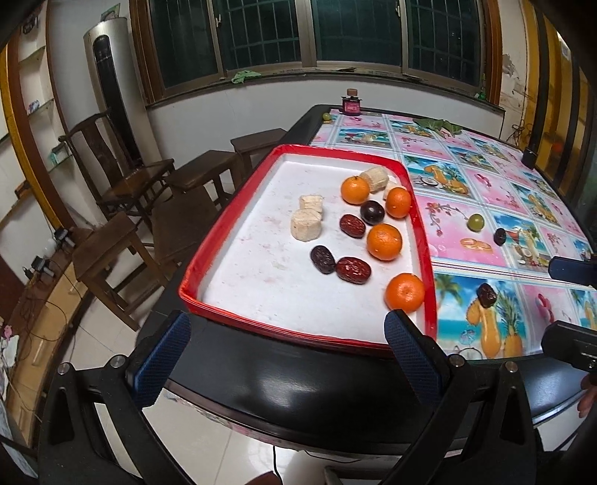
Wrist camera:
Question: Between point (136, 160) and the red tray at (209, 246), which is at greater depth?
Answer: Point (136, 160) is farther.

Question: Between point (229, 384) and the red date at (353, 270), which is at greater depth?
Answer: The red date at (353, 270) is farther.

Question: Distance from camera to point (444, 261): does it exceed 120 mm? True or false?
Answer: true

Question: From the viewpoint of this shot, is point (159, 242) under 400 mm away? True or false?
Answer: false

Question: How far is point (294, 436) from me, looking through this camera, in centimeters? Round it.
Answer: The camera is 12 cm from point (294, 436).

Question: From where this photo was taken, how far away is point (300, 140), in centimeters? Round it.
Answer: 48 cm or so.

